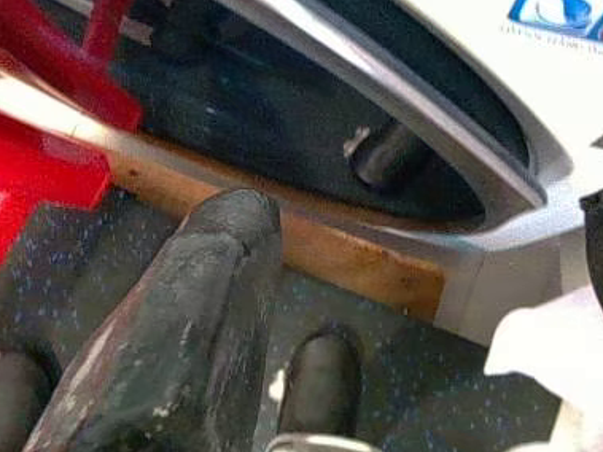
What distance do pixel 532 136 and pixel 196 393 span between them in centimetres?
21.5

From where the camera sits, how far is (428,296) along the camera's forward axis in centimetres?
70.1

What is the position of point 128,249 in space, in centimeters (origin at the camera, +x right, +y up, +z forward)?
(-17.9, -2.3, 68.2)

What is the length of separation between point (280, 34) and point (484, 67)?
6.6 cm

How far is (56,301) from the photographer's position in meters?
0.681

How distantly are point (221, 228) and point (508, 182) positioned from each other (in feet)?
0.545

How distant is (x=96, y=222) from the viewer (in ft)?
2.254

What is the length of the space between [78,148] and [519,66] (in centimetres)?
53.1

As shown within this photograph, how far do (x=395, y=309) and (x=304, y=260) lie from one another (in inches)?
4.48

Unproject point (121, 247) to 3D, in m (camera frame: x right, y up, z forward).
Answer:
(-0.186, -0.021, 0.683)

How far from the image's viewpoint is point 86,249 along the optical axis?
26.93 inches

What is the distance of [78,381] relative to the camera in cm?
6.3

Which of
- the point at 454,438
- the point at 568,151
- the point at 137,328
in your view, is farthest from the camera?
the point at 454,438

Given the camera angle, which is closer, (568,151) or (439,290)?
(568,151)

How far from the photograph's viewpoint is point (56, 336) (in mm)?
677

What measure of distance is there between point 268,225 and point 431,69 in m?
0.121

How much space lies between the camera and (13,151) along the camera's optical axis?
1.756 feet

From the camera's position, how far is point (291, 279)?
67.0cm

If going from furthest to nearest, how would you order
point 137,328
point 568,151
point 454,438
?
point 454,438 → point 568,151 → point 137,328

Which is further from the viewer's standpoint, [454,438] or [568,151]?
[454,438]

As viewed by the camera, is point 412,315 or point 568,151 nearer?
point 568,151

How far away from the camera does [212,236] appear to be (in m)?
0.076

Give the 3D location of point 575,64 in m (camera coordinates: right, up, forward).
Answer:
(0.080, 0.047, 0.181)
